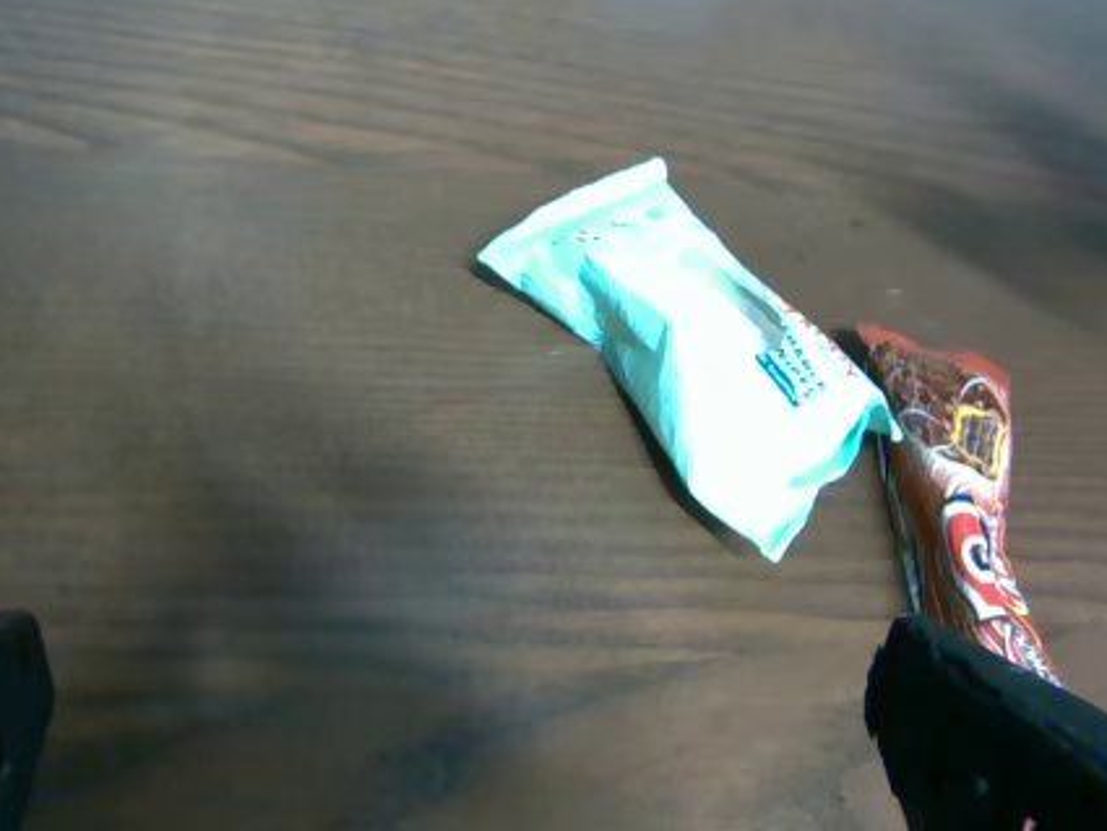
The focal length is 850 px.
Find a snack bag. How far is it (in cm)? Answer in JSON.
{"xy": [756, 402], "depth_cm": 22.9}
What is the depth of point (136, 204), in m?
0.27
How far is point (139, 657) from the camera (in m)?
0.19
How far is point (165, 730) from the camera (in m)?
0.18
